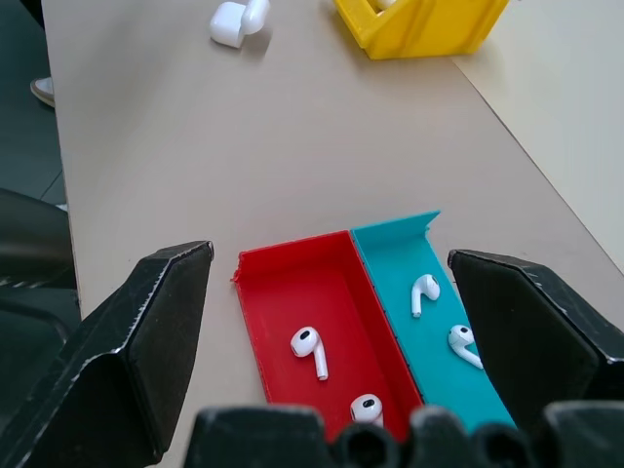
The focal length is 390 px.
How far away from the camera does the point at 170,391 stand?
0.232 ft

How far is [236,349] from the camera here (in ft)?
0.73

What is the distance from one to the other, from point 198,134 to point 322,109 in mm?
111

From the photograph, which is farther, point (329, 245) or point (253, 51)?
point (253, 51)

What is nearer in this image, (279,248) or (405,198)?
(279,248)

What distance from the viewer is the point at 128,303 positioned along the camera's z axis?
0.06 metres

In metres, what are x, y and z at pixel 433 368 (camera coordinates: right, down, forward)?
(0.077, 0.083, 0.236)

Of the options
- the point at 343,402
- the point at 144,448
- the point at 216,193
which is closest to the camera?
the point at 144,448

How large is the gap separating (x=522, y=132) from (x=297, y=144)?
0.745 feet

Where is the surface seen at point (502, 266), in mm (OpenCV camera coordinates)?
(41, 7, 80)

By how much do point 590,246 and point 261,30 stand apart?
1.179 feet

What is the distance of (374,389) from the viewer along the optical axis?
0.22 meters

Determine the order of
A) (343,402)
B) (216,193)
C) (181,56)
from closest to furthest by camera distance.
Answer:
1. (343,402)
2. (216,193)
3. (181,56)

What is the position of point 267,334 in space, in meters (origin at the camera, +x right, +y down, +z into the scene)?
(-0.024, 0.060, 0.229)

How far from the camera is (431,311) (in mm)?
255

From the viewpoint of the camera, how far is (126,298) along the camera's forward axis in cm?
6.5

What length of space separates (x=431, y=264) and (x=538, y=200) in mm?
135

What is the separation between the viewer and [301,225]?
0.28 metres

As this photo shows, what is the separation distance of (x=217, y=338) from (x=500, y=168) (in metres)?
0.28

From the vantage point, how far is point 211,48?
361 mm

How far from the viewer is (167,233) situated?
0.25 meters

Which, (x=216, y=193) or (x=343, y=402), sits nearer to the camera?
(x=343, y=402)

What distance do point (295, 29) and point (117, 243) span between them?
0.29 meters
